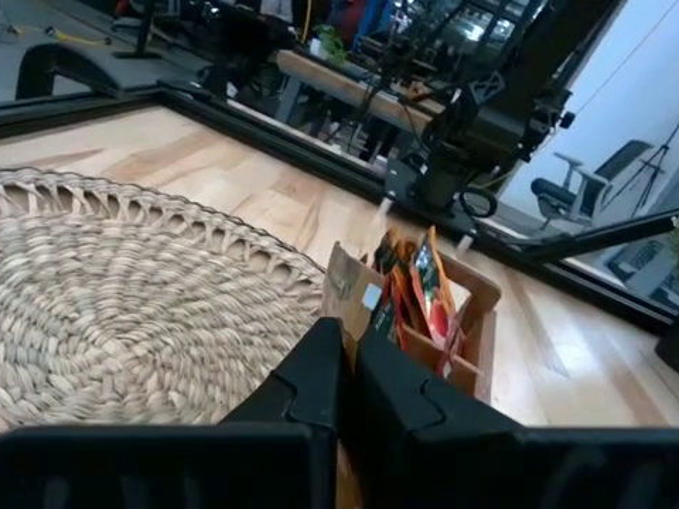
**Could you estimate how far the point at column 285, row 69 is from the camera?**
About 169.9 centimeters

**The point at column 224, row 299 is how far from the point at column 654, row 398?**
About 39.7 centimeters

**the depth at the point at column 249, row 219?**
About 38.7 centimeters

